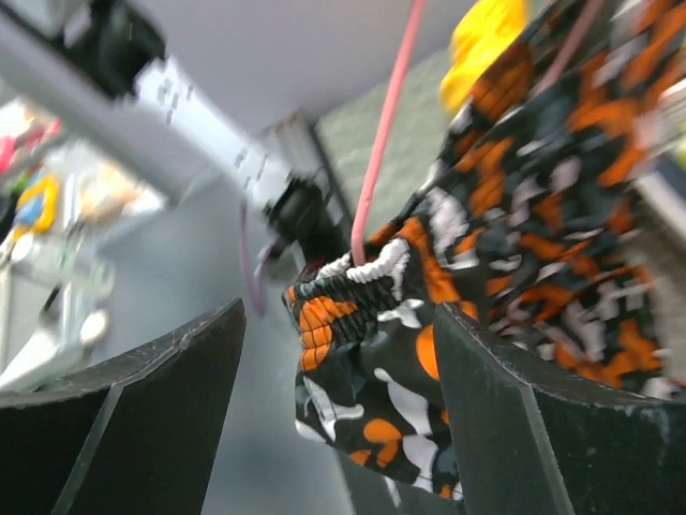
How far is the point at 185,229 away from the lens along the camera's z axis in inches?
31.39

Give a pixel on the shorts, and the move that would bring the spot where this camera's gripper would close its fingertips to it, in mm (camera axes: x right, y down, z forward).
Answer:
[363, 322], offset (10, 7, 10)

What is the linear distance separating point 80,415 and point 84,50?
461 millimetres

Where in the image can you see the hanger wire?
(381, 149)

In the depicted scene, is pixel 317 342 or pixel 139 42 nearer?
pixel 317 342

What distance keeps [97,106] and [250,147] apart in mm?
329

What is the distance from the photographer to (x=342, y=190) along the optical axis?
703 mm

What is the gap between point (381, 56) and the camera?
0.773m

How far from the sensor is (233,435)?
1.903 ft

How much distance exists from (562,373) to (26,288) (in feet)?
7.332

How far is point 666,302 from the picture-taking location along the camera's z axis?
0.462m

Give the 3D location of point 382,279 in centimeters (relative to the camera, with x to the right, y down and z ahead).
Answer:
(1.2, 0.9, 16.0)

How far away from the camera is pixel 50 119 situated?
0.604 m

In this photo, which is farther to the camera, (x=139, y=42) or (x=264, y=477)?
(x=264, y=477)

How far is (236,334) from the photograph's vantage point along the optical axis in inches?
5.49

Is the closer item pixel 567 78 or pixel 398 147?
pixel 567 78

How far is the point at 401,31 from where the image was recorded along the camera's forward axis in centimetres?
74.6

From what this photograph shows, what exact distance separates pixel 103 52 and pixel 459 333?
1.497 feet

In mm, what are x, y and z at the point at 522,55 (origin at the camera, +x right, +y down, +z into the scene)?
(85, -99, 206)
